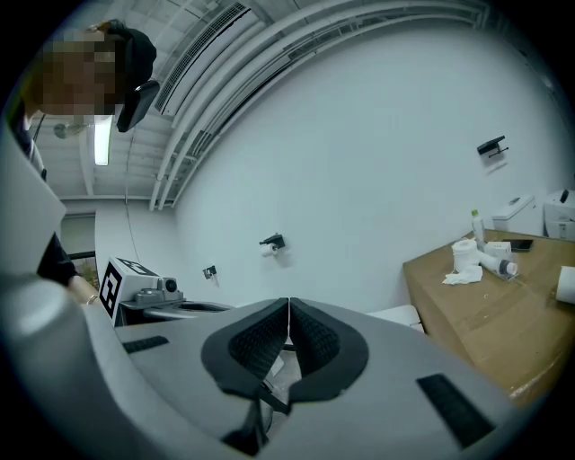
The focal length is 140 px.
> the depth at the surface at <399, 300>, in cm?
The depth is 65.6 cm.
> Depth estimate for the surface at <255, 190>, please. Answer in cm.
114.8 cm from the camera.
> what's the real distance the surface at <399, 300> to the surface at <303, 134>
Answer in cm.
approx 133.1 cm
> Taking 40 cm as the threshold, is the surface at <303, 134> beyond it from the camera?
yes
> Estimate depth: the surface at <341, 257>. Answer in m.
About 0.833 m.
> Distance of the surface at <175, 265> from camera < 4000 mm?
yes
